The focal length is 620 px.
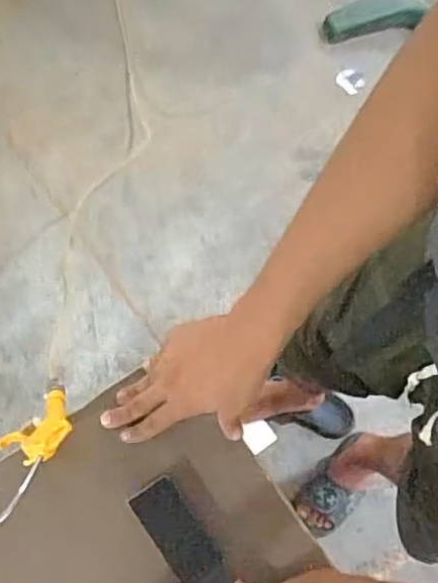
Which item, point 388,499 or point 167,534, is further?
point 388,499

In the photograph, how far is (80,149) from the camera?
6.499 feet

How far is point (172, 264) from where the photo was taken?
1.850m

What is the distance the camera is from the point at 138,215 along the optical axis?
184.4 centimetres

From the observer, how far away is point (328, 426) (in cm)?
159.9

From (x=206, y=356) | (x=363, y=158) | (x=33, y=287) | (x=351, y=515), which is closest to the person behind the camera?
(x=363, y=158)

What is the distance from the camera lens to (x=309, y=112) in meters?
2.035

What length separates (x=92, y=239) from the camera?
1.787m

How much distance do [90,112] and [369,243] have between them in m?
1.657

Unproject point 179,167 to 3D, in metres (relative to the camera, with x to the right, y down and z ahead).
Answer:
(-0.121, -0.359, 1.899)

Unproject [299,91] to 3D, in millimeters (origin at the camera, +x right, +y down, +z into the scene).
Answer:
(244, -609, 2038)

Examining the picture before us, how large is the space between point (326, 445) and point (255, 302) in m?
1.129

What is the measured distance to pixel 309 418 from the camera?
5.228 ft

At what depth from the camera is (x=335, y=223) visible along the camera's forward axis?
1.607 feet

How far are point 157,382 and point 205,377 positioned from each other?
56 millimetres

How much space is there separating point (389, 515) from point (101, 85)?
1597 mm

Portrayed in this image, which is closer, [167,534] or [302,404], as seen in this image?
[167,534]

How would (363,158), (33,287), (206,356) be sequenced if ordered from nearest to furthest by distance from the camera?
(363,158), (206,356), (33,287)

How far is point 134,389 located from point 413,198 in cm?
35.2

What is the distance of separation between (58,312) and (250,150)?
77.0cm

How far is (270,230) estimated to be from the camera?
196.4cm

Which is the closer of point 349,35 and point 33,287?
point 33,287

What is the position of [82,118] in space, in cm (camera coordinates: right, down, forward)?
(-42.0, -52.0, 195.8)
